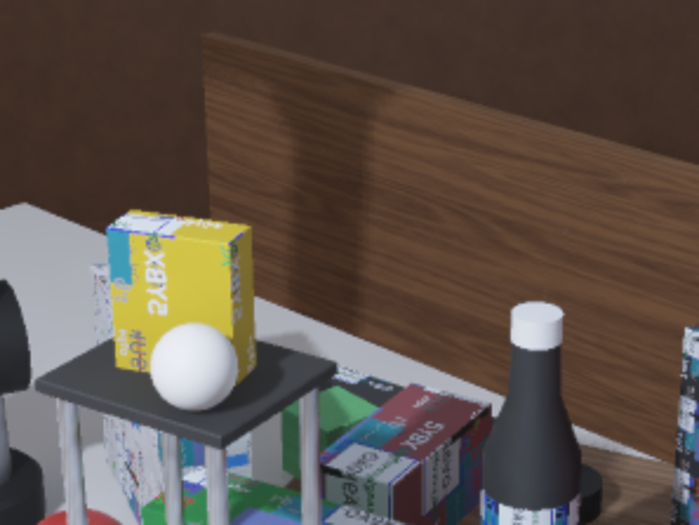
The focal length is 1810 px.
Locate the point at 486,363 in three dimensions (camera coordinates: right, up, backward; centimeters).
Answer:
(14.0, -10.4, -185.5)

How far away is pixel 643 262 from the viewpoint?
1.669 m

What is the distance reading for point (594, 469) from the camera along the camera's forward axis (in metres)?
1.307

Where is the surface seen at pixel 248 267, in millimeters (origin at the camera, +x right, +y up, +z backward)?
(-51, -3, -915)

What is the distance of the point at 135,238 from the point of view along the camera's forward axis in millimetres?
908

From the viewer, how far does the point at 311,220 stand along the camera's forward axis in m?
1.988

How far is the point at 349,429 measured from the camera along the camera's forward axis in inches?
51.78

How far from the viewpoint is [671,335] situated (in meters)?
1.668

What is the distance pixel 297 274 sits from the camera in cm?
203.1

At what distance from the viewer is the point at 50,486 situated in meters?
1.346

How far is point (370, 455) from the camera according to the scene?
1.223m
